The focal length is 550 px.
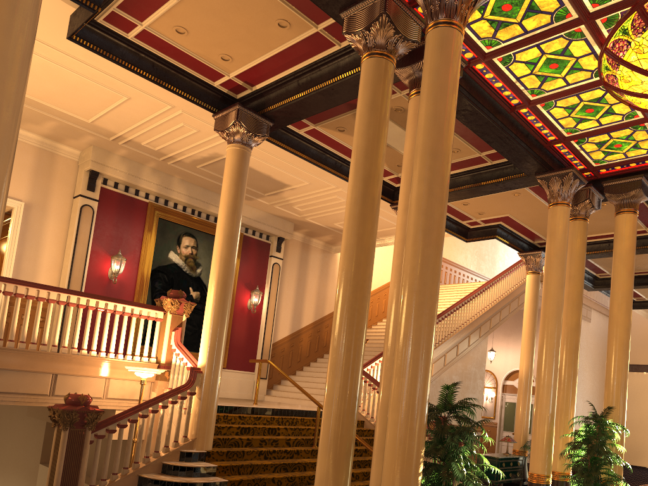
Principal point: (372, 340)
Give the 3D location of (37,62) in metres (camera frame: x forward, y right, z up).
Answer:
(8.11, -4.93, 4.10)

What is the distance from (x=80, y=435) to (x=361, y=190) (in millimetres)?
4340

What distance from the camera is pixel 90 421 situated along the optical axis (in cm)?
651

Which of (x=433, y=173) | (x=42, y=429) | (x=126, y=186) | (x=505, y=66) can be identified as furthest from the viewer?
(x=126, y=186)

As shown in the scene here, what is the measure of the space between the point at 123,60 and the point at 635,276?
14.6m

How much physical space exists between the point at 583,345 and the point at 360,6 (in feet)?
62.5

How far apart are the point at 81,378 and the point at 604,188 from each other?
30.0 ft

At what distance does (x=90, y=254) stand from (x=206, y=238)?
2764 mm

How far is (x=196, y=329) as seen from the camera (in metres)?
13.1

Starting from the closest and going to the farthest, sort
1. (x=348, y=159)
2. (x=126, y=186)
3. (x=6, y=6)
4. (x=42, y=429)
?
(x=6, y=6)
(x=348, y=159)
(x=42, y=429)
(x=126, y=186)

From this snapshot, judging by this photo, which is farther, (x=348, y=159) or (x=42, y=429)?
(x=42, y=429)

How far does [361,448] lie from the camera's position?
10.1m

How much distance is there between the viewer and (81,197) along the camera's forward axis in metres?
11.0

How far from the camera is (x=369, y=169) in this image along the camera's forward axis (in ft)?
18.0

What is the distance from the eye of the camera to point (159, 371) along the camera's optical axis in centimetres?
766

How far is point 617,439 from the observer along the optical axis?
348 inches

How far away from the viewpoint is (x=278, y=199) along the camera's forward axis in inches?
514

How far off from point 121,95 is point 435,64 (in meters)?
6.07

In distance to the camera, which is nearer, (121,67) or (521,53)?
(521,53)

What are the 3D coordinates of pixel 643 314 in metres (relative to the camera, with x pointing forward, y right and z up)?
(22.39, 11.24, 1.09)

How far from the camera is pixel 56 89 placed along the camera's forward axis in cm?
884

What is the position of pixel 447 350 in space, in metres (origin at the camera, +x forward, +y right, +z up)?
(14.75, 2.16, -0.25)

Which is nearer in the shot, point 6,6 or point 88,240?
point 6,6
